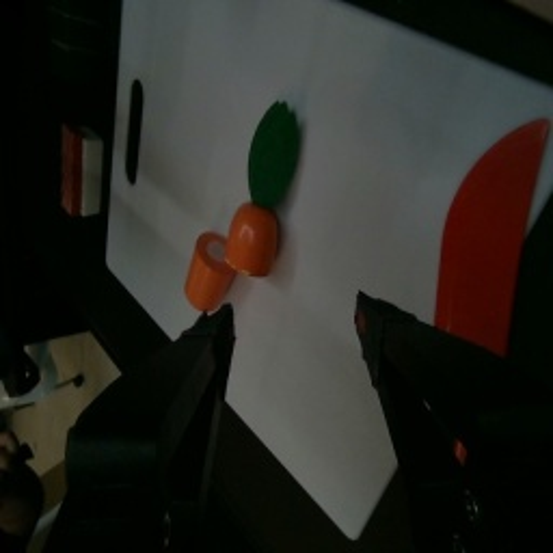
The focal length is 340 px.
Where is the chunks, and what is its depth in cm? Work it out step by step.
Pixel: (234, 253)
Edges: (227, 235), (278, 245)
Size in the image = sqrt((278 - 227)^2 + (245 - 235)^2) = 52 px
Physical size: about 3.8 cm
Distance from the camera = focal length * physical size / size in the image = 340 * 3.8 / 52 = 24.8 cm
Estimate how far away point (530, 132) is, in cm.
16.5
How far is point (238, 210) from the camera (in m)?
0.25
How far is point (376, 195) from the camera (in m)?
0.21
